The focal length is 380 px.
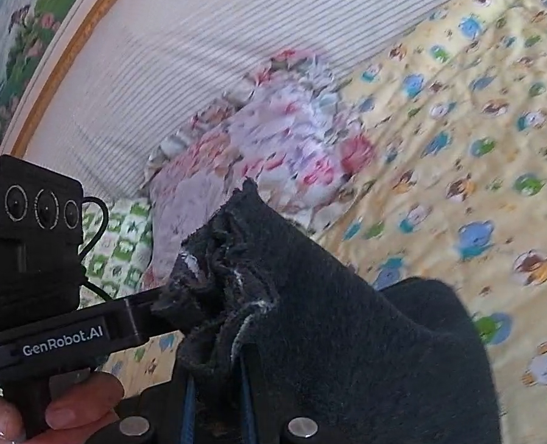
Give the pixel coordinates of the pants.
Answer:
(340, 332)

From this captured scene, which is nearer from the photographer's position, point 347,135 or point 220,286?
point 220,286

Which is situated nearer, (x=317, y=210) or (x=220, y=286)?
(x=220, y=286)

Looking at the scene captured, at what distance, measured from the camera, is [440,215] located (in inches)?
11.33

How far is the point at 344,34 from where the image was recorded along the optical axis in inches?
20.59

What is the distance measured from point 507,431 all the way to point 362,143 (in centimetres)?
36.4

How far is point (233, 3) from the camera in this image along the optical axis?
52.3 centimetres

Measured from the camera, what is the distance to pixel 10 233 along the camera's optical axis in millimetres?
137

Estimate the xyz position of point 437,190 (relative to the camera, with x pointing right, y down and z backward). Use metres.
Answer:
(0.145, -0.030, -0.308)

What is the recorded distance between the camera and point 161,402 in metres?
0.08

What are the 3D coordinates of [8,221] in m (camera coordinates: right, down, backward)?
(-0.117, -0.003, -0.137)

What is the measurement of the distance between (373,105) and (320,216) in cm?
17.9

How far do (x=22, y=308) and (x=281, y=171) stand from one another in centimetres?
37.5

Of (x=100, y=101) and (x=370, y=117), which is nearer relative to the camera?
(x=370, y=117)

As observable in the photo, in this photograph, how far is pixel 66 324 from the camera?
0.11 metres

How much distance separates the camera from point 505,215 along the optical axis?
9.25 inches

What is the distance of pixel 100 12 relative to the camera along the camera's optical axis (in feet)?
2.35

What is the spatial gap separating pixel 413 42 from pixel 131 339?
51.4 cm
